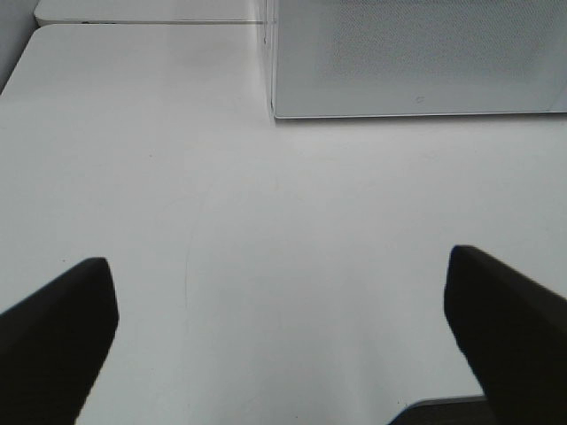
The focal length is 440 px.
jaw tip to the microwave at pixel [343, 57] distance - 40.3 centimetres
